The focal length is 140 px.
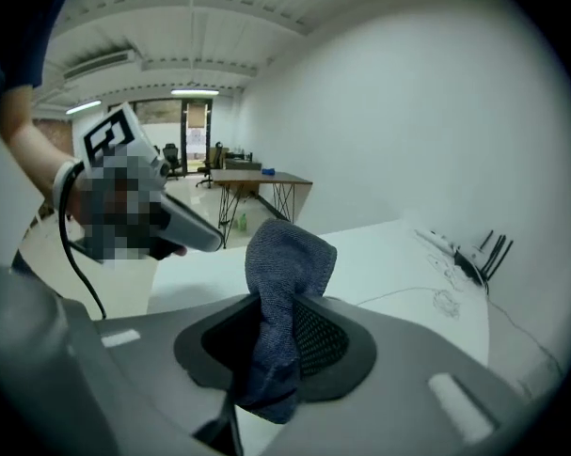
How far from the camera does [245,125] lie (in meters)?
2.72

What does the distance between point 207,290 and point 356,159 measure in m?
1.20

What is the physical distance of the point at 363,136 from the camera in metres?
0.87

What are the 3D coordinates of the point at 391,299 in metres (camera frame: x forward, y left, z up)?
(0.256, -0.236, -0.159)

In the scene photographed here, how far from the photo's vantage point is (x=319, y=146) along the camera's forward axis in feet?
4.07

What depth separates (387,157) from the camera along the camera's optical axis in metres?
0.78

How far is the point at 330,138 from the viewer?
111.3 cm

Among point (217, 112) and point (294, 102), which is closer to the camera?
point (294, 102)

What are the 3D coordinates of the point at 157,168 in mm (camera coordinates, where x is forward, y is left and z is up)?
(123, 149, 69)

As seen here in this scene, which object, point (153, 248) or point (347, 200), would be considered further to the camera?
point (347, 200)

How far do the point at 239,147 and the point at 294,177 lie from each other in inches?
99.41

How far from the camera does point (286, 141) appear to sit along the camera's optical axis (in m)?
1.65

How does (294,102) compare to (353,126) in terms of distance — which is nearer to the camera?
(353,126)

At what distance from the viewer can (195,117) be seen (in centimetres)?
295.8

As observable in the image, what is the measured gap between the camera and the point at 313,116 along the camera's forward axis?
1197mm

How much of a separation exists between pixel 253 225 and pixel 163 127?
412.1 cm

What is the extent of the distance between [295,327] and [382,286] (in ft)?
0.98

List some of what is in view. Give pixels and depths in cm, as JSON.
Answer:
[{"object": "dark blue cloth", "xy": [288, 262], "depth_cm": 11.5}]
